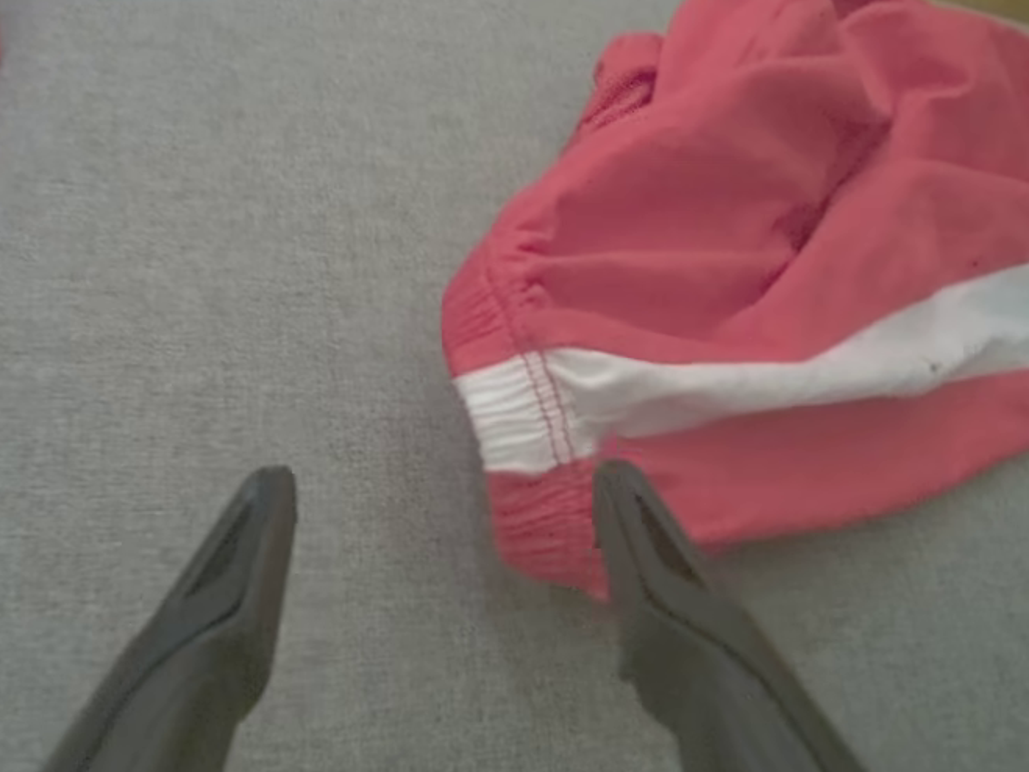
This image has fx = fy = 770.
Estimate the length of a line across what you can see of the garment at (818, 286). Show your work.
True size ≈ 16.1 cm
Opposite edges: (684, 0), (918, 499)
Apparent size = √((918 - 684)² + (499 - 0)²) = 551 px
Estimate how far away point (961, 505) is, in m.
0.216
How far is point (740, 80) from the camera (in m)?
0.176
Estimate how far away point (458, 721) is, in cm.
16.1
